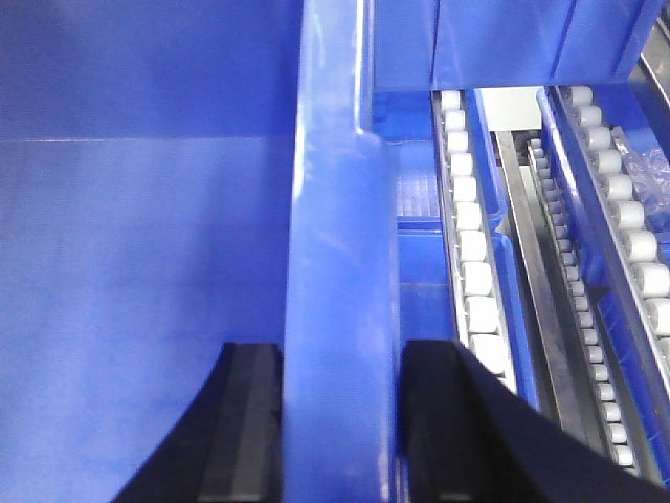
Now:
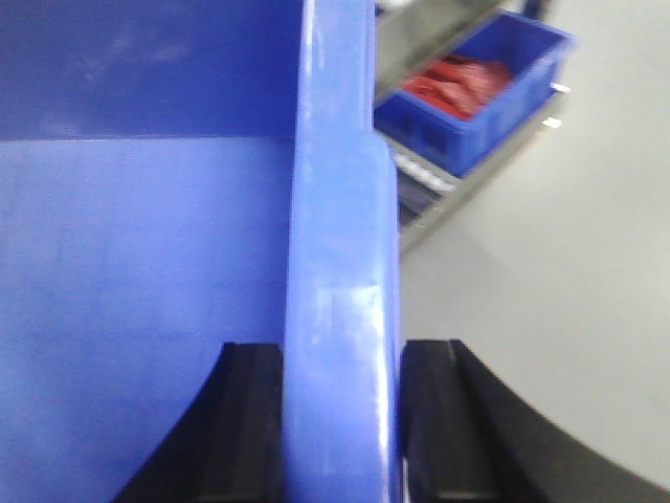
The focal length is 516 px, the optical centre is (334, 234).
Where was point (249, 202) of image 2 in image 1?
[249, 204]
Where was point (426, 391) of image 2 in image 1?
on the gripper
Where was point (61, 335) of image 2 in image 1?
[59, 338]
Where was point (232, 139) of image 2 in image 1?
[232, 141]
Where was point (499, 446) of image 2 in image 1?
on the gripper
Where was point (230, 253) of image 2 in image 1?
[230, 255]
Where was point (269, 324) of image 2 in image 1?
[268, 327]
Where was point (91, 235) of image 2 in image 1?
[89, 237]
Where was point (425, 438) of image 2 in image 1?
on the gripper
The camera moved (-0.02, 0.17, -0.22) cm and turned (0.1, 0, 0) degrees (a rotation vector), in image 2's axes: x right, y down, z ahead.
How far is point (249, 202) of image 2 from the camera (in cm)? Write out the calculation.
In image 1: (249, 204)
Lens distortion: small
Without the rotation = (249, 204) rotated by (-0.1, 0, 0) degrees = (249, 205)
Parallax in y = 205 - 202 = 3 px, too small to triangulate
Estimated depth ≈ 31.1 cm
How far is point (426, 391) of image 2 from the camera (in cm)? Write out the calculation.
In image 1: it moves with the camera, so can't triangulate
Estimated depth ≈ 9.6 cm
